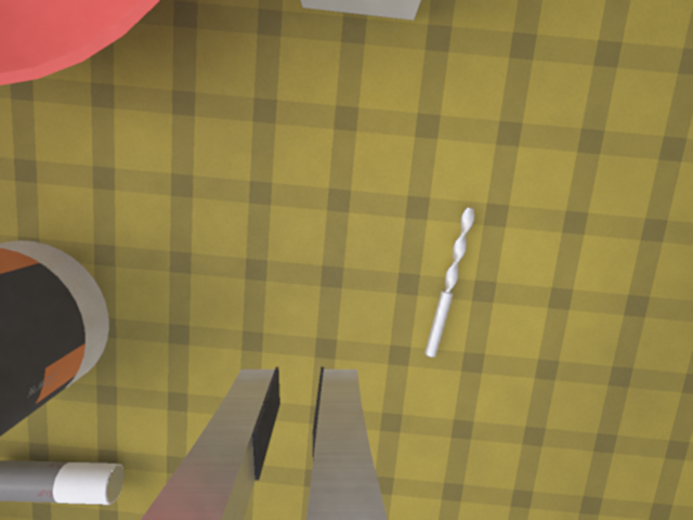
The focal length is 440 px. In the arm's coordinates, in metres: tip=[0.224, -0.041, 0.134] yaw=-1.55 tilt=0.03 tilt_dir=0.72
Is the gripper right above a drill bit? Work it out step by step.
Drill bit: at (449, 285)
Where the gripper would land: (325, 291)
Error right in the image ≈ 0.045 m
Error up in the image ≈ 0.003 m
Image right, in the arm's axes = (cos(yaw), sin(yaw)) = (cos(-1.55), sin(-1.55)) = (0.021, -1.000)
Image up, in the arm's axes = (-sin(yaw), cos(yaw)) = (1.000, 0.021)
Move = error right × image right + error up × image up = 0.045 × (0.021, -1.000) + 0.003 × (1.000, 0.021) = (0.004, -0.045) m
Target = tip + move = (0.224, -0.041) + (0.004, -0.045) = (0.228, -0.086) m
Distance to move = √(0.004² + (-0.045)²) = 0.045 m
Lined up (within 0.02 m)? 0.045 ≥ 0.02, so no
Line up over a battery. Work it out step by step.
Battery: at (61, 481)
Where the gripper would land: (325, 291)
Error right in the image ≈ -0.102 m
Error up in the image ≈ -0.072 m
Image right, in the arm's axes = (cos(yaw), sin(yaw)) = (cos(-1.55), sin(-1.55)) = (0.021, -1.000)
Image up, in the arm's axes = (-sin(yaw), cos(yaw)) = (1.000, 0.021)
Move = error right × image right + error up × image up = -0.102 × (0.021, -1.000) + (-0.072) × (1.000, 0.021) = (-0.074, 0.100) m
Target = tip + move = (0.224, -0.041) + (-0.074, 0.100) = (0.150, 0.059) m
Distance to move = √((-0.074)² + 0.100²) = 0.124 m
Lined up to begin with (within 0.02 m)? 0.124 ≥ 0.02, so no
